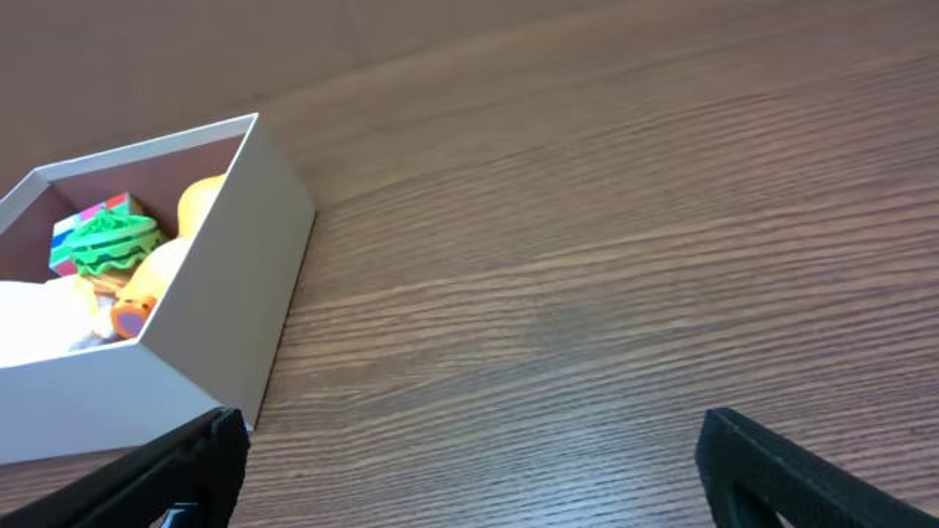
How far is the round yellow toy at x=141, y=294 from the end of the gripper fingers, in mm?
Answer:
246 mm
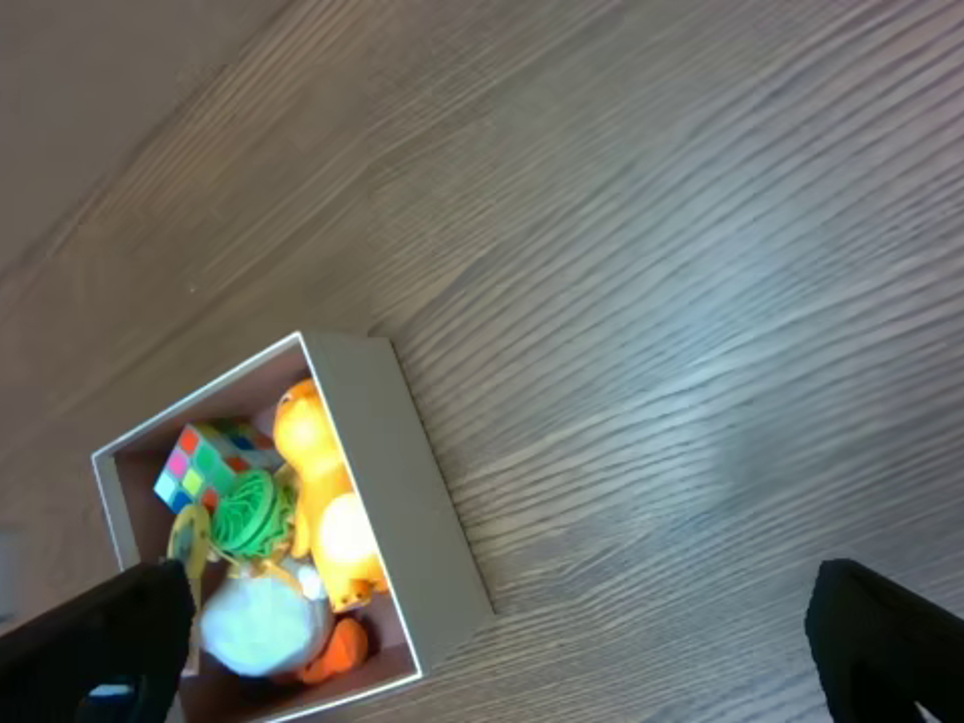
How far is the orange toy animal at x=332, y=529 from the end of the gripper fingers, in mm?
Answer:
295 mm
